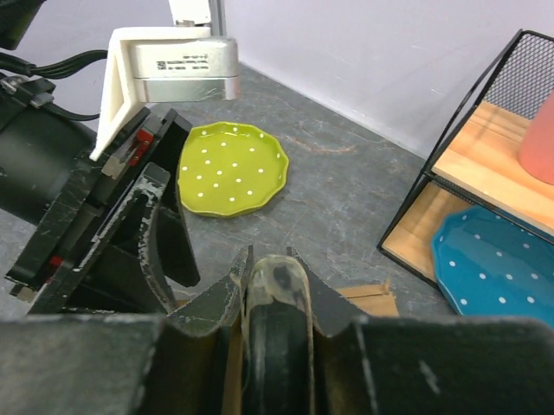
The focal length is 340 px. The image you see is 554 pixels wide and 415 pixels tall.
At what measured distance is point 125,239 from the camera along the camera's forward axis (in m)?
0.157

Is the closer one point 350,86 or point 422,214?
point 422,214

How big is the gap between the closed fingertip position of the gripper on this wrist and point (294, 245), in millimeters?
324

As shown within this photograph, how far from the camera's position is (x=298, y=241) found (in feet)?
1.554

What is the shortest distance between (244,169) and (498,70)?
35.5cm

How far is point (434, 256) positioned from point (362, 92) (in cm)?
33.5

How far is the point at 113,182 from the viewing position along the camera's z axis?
15.3 cm

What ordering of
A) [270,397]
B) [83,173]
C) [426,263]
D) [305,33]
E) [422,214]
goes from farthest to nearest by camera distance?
[305,33]
[422,214]
[426,263]
[83,173]
[270,397]

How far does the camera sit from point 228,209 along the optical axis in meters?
0.489

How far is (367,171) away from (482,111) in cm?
19.6

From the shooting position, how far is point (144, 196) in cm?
14.2

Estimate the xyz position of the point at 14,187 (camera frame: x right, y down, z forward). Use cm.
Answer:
(-11.7, -0.9, 15.0)

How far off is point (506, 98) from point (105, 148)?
0.442 metres

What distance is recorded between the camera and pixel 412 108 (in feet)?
1.878

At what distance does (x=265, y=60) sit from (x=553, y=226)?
1.956 ft

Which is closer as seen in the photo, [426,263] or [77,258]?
[77,258]

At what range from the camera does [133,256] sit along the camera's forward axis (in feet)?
0.529

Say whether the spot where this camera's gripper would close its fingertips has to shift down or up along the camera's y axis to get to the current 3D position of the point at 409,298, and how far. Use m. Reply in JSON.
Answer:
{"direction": "down", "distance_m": 0.095}

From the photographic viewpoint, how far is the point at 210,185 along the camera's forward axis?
51.5 cm

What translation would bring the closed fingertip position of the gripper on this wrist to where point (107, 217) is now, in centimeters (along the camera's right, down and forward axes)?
(-7.5, -1.7, 0.5)

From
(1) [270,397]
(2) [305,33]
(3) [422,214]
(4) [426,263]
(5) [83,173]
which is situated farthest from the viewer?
(2) [305,33]

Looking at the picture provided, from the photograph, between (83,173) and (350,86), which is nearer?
(83,173)

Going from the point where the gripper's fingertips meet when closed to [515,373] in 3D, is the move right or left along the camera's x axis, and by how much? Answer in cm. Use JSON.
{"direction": "right", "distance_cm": 2.4}

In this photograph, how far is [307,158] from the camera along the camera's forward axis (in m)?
0.572

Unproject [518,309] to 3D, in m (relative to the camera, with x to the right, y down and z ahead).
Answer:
(0.291, 0.121, 0.401)

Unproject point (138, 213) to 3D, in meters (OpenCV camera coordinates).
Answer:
(-0.060, 0.003, 0.149)
